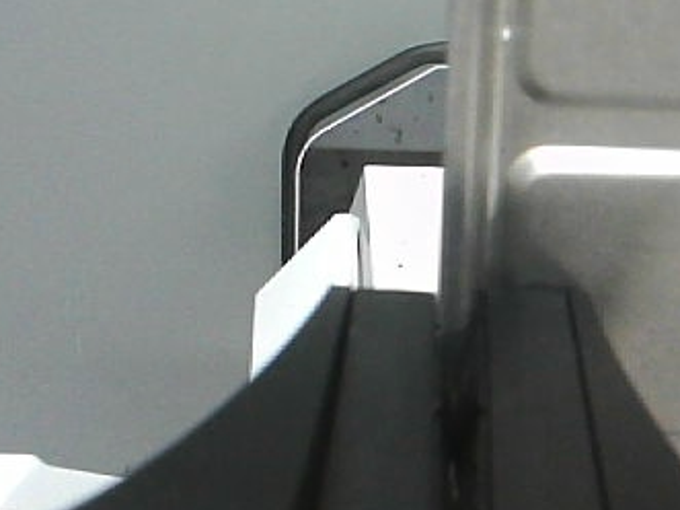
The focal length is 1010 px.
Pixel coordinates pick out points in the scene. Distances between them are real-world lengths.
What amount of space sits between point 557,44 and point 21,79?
0.908 meters

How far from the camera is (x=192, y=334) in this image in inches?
41.05

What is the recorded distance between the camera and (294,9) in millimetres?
921

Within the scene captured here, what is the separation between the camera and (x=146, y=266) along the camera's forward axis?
0.967 metres

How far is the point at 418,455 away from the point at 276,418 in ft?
0.044

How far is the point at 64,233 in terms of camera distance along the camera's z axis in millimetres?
891

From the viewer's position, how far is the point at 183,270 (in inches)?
39.58

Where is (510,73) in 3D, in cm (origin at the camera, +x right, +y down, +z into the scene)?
(1.6, -1.8, 9.6)

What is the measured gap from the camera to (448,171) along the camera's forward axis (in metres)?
0.105

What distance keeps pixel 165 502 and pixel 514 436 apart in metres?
0.030

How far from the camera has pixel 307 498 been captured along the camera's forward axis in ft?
0.274

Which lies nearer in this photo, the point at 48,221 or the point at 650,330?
the point at 650,330

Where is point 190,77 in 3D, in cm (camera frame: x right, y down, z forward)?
(-13.6, -16.2, 92.6)

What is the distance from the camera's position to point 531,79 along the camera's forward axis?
0.096 metres

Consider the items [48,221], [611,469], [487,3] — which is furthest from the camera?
[48,221]

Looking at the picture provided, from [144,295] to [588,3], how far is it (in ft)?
3.016

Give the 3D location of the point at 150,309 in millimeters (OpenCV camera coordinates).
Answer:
(-179, 50, 1002)

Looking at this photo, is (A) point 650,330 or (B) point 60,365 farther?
(B) point 60,365

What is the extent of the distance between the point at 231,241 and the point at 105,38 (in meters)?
0.237

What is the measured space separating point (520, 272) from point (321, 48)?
868 millimetres

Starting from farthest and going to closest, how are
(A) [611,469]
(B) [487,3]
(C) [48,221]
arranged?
(C) [48,221] > (B) [487,3] > (A) [611,469]

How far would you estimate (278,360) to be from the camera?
0.340 feet

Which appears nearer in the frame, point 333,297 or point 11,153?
point 333,297
